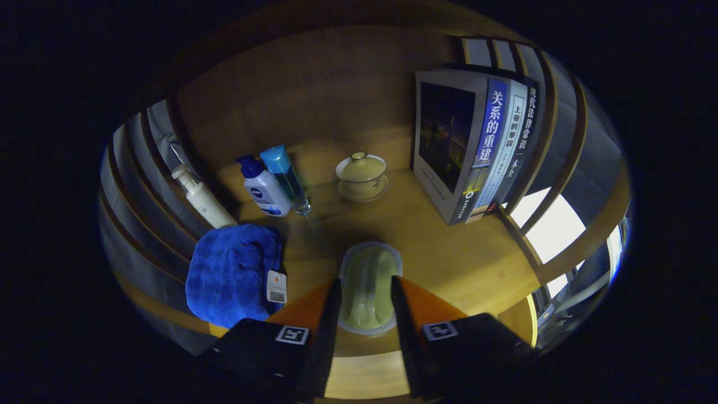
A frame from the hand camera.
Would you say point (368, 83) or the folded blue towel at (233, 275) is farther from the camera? Point (368, 83), I'd say.
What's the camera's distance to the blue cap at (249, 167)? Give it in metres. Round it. I'd estimate 0.23 m.
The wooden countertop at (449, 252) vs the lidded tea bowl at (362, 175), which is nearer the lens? That would be the wooden countertop.
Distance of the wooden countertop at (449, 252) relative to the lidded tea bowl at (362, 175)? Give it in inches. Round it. 7 in or so.
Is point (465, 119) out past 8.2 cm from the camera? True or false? True
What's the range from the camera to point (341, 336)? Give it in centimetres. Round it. About 17 cm from the camera.
